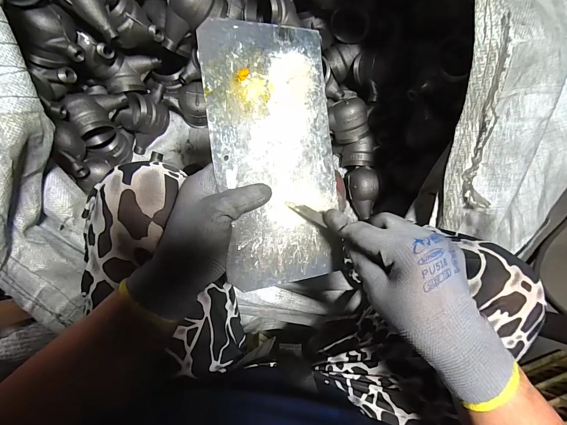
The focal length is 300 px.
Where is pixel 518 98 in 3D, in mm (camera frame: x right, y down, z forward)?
(307, -149, 388)

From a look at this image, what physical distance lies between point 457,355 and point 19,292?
0.449 metres

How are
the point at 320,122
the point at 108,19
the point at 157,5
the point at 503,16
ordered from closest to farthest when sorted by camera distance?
the point at 320,122, the point at 503,16, the point at 108,19, the point at 157,5

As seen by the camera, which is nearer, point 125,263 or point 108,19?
point 125,263

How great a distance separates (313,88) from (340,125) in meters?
0.358

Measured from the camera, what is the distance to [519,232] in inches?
19.76

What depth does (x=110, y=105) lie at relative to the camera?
0.611 metres

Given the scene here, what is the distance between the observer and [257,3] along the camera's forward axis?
599 mm

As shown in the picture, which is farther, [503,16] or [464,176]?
[464,176]

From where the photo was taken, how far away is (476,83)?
36.7cm

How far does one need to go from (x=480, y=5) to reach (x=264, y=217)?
1.124 ft

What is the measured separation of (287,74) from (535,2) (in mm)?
335

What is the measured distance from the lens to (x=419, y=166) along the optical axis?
61.0cm

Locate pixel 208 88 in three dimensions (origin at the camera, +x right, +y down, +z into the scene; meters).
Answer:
(-0.063, -0.104, 0.250)

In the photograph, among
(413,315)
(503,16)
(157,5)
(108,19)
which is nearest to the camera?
(413,315)

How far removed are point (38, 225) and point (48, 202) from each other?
4.5cm

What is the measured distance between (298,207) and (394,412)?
10.27 inches

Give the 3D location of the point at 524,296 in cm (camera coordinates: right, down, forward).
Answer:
(24.4, 8.5, 30.0)

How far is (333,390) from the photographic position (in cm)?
35.9

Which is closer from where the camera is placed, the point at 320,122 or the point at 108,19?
the point at 320,122

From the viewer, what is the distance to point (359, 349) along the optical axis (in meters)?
0.374

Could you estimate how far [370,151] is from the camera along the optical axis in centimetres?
66.2

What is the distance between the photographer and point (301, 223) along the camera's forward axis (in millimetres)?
283
